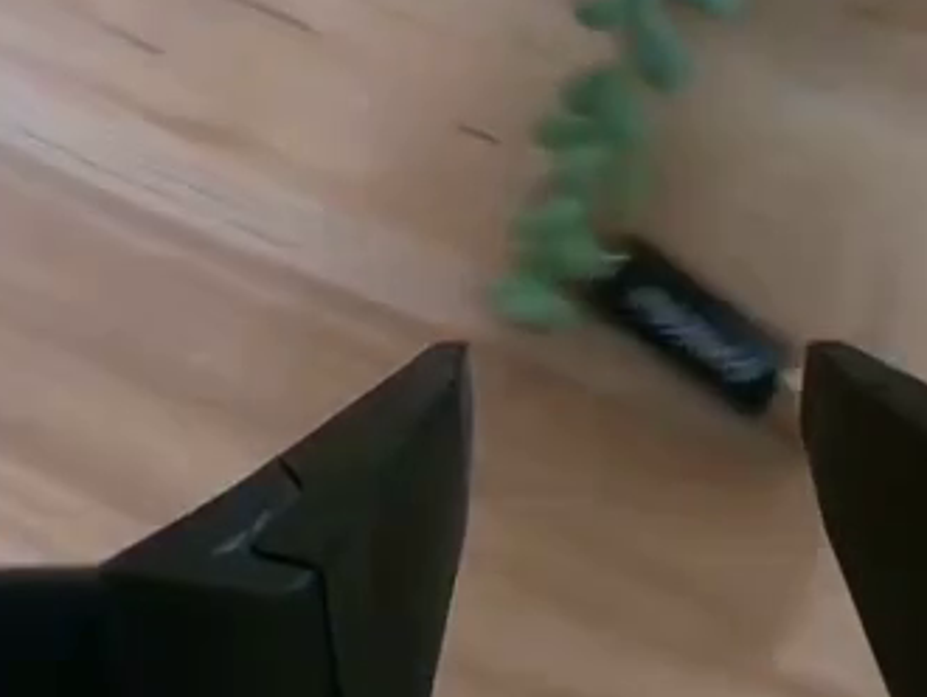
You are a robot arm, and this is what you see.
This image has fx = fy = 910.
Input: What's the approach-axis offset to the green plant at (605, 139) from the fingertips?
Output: 51 millimeters along the approach axis.
